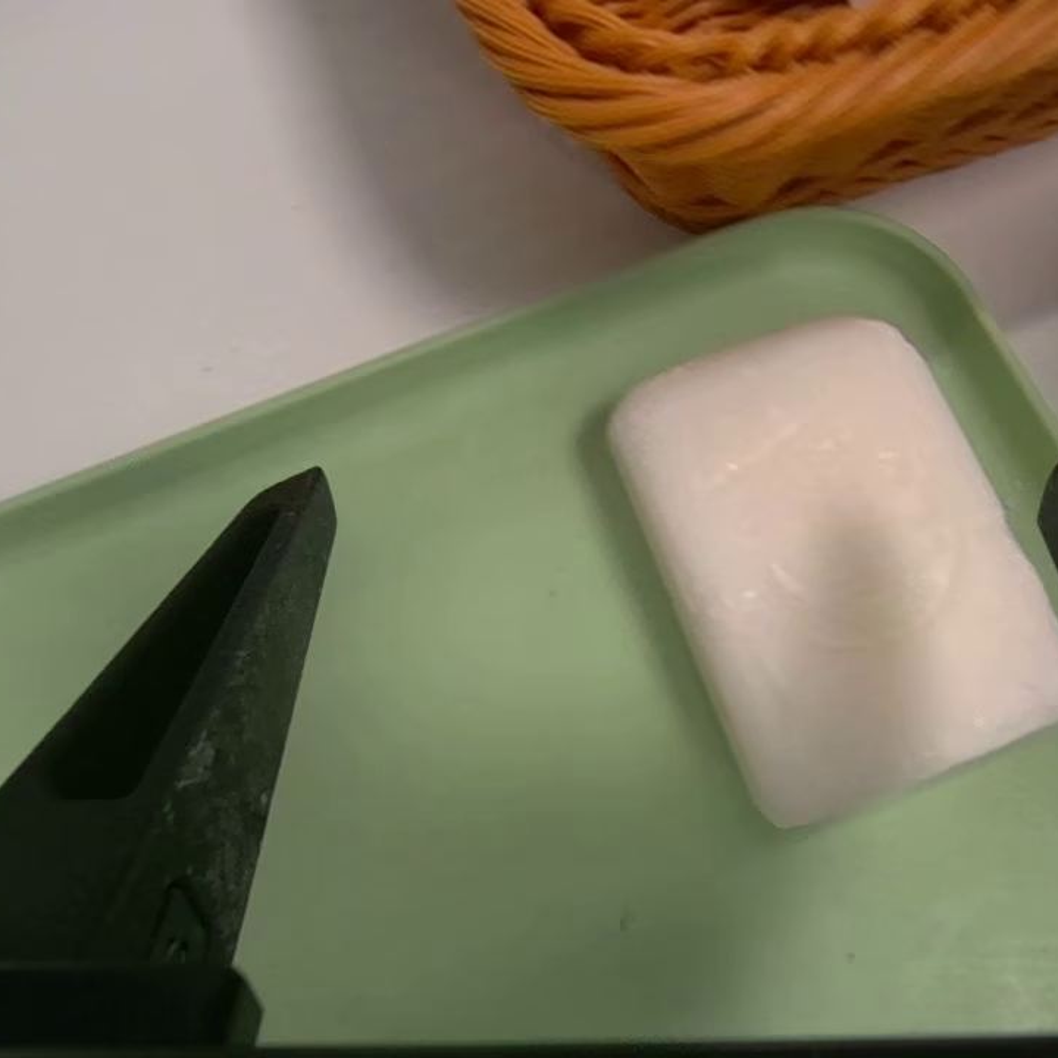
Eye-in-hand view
(1) How far should the jaws open to grab the white soap bar? Report lengths in inches.
Solution: It measures about 2.5 in.
(2) Depth reading at the green tray? Report lengths in inches.
Solution: The green tray sits about 7.1 in away.
(3) How far would I have to move to get from the white soap bar at pixel column 841, row 565 to the green tray at pixel column 444, row 823 in a straight line? Report lengths in inches.
Solution: Estimated: 3.5 in.
